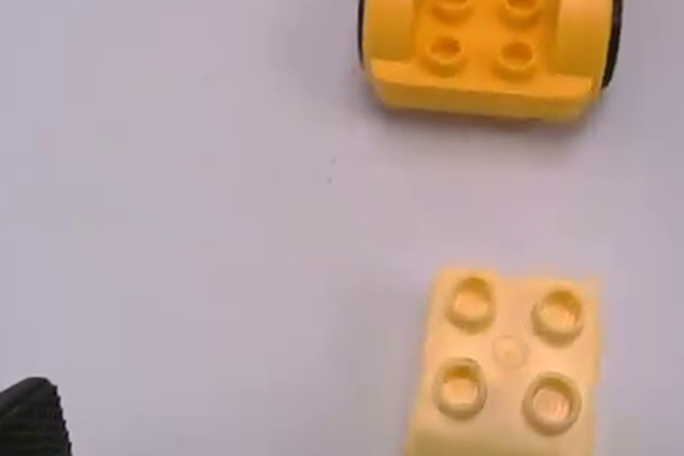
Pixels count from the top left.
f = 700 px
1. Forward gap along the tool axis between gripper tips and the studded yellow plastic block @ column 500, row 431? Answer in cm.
Counting only the direction the gripper points, the studded yellow plastic block @ column 500, row 431 is ahead of the jaw tips by 1.7cm.
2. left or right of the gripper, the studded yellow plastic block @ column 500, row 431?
To reach the studded yellow plastic block @ column 500, row 431, the hand has to go right.
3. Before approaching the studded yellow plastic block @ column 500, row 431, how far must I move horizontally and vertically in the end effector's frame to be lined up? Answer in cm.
To center the studded yellow plastic block @ column 500, row 431 on the tool axis, the gripper moves 1.7cm right and 2.1cm down.
